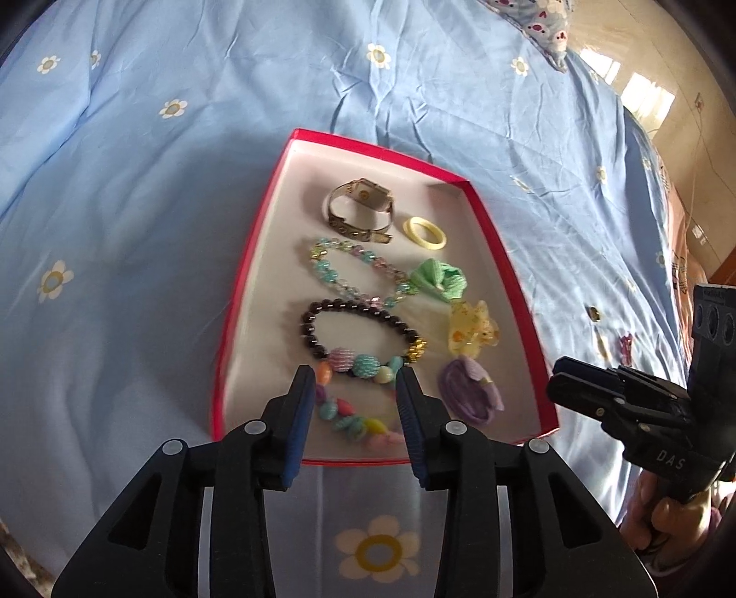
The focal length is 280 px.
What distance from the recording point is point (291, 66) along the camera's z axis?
309 millimetres

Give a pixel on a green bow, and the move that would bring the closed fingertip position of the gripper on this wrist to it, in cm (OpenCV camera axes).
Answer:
(437, 278), offset (6.0, -5.2, 6.6)

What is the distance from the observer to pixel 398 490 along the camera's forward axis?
0.130 meters

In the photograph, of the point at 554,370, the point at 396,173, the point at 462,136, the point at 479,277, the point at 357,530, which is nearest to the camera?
the point at 357,530

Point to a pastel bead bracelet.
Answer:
(354, 272)

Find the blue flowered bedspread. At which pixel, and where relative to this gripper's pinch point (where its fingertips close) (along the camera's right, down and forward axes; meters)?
(138, 184), offset (-0.224, -0.157, 0.082)

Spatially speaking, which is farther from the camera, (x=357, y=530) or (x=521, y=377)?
(x=521, y=377)

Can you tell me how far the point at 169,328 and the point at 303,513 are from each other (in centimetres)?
13.4

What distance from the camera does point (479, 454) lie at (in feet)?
0.209

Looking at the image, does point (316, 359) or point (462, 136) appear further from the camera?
point (462, 136)

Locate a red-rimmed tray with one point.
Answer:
(258, 258)

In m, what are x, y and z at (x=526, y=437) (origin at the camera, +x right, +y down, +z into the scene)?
(0.122, 0.095, 0.157)

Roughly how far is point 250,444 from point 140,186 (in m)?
0.286

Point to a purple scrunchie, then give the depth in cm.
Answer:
(469, 391), 16.1 cm

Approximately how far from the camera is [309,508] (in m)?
0.117

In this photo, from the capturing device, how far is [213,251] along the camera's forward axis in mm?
189

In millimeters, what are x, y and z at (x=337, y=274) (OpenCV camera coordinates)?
(-11, -19, 194)

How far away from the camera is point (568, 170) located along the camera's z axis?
43.9 centimetres

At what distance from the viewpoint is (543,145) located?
0.424 metres

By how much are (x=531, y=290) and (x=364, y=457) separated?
0.242m

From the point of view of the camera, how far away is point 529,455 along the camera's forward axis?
6.0 centimetres

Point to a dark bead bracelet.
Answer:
[359,331]

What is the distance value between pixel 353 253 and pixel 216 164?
0.608ft
